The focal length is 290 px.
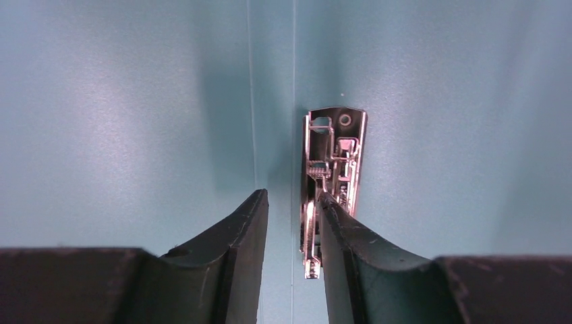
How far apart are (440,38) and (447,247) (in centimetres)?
12.5

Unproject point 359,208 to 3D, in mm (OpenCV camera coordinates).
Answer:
(40, 27, 170)

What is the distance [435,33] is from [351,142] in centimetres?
6.3

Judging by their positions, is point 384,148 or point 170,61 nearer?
point 170,61

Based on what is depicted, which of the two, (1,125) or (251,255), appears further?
(1,125)

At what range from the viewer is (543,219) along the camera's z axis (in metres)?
0.179

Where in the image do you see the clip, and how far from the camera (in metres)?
[333,155], 0.151 metres

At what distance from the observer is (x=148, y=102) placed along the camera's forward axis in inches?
5.55

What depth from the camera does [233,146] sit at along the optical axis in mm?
152

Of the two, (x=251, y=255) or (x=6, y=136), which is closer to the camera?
(x=251, y=255)

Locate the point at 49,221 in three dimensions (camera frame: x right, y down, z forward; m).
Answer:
(-0.137, 0.034, 0.163)

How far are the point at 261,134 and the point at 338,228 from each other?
72 millimetres

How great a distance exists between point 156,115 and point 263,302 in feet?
0.449

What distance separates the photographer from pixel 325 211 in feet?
0.383

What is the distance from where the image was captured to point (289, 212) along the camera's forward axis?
16.9 cm

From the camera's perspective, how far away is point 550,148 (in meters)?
0.161

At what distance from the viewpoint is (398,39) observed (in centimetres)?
13.5

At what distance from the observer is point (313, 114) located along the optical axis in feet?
0.477
